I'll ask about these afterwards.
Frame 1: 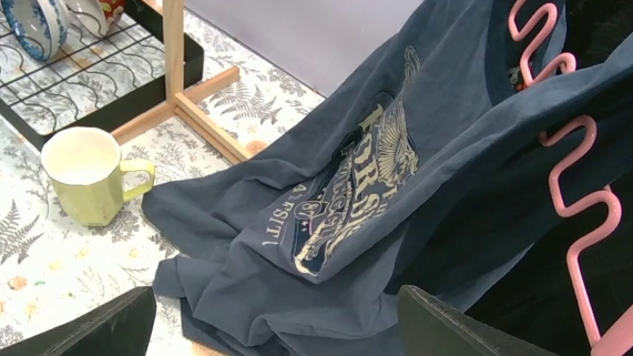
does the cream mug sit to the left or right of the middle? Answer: Left.
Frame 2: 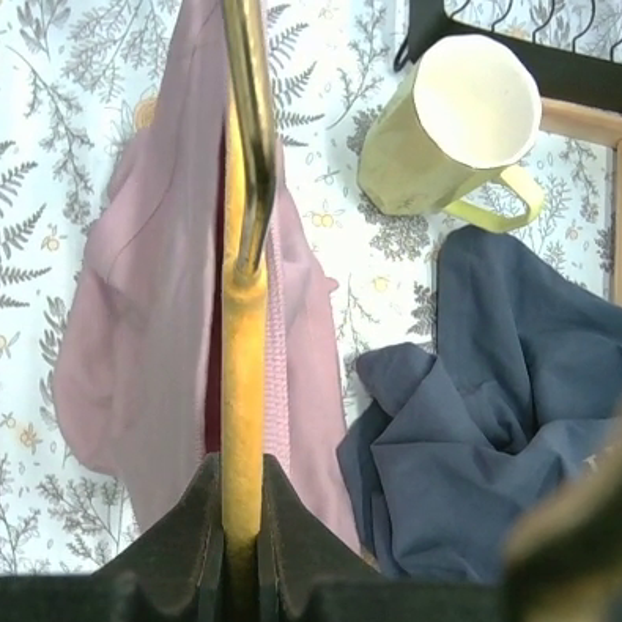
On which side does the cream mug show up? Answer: Right.
